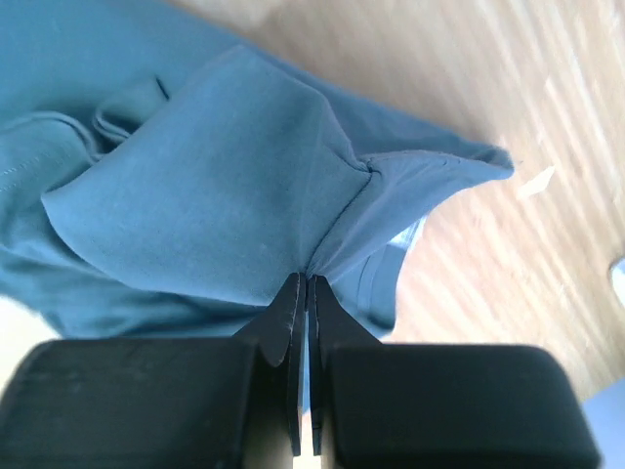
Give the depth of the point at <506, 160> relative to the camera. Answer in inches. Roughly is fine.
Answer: approximately 10 inches
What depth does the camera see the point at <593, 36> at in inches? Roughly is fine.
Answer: approximately 10 inches
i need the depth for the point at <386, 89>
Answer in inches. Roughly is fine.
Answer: approximately 9 inches
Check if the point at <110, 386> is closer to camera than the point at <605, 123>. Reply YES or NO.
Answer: YES
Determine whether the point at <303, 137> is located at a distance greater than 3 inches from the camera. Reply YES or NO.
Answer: YES
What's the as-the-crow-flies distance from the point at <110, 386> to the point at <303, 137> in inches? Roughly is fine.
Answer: approximately 7 inches
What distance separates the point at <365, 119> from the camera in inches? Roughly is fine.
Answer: approximately 9 inches
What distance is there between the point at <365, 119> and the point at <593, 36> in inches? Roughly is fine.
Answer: approximately 6 inches
